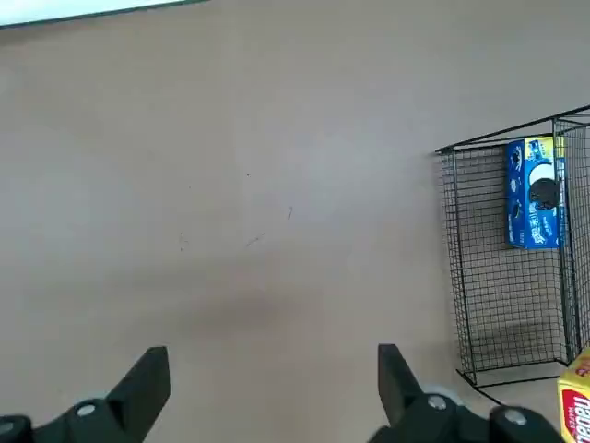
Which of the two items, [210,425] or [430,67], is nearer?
[430,67]

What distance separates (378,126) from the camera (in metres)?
0.61

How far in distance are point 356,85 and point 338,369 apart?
0.50 m

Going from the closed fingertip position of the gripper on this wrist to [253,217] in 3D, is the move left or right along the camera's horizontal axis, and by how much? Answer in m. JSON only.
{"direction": "left", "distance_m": 0.066}

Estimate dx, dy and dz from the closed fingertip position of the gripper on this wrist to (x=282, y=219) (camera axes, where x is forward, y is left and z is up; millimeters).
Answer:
(464, 15, 61)

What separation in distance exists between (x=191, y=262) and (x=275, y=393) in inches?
10.96

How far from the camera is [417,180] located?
0.61 metres

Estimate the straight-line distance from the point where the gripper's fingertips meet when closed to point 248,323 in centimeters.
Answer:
49.6

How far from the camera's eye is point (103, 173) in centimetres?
61.6

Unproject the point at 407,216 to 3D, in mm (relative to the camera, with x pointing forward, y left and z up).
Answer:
(618, -192, 12)

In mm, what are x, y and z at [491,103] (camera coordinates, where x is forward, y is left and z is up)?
(605, -334, 204)

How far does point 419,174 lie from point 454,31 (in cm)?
24.7

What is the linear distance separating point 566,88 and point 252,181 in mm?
558

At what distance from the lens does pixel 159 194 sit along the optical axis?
0.62 m

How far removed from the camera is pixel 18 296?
629 mm

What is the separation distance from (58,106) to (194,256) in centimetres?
34.8

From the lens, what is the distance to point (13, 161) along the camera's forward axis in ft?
2.02

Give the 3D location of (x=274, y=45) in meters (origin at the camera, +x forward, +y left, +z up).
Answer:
(0.602, 0.037, 0.300)

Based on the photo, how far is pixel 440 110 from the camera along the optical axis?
607mm

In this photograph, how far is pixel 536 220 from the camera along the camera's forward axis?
552 mm

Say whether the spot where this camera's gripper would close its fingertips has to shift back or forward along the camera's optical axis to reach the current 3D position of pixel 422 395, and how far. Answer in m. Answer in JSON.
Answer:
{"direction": "back", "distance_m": 0.054}

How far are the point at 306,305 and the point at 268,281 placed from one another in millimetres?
79

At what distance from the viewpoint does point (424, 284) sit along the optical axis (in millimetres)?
625
